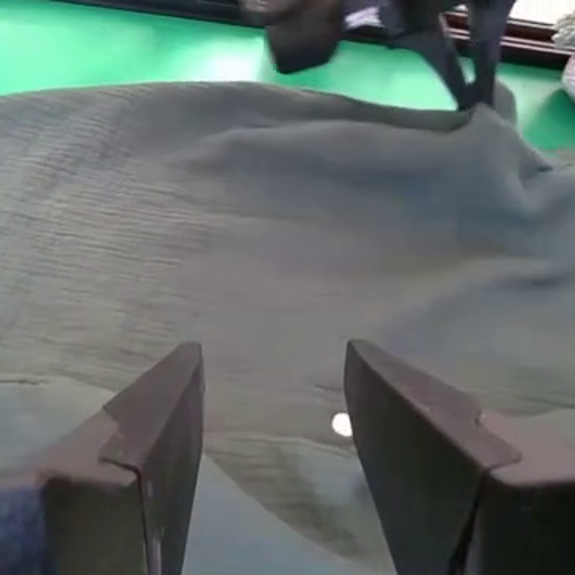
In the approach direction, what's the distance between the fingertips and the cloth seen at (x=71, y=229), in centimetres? The cloth seen at (x=71, y=229) is 20.9 centimetres ahead.
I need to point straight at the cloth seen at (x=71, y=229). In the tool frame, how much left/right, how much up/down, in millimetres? You'd move 101 millimetres left and 21 millimetres down.
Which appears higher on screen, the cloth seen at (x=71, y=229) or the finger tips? The cloth seen at (x=71, y=229) is higher in the picture.
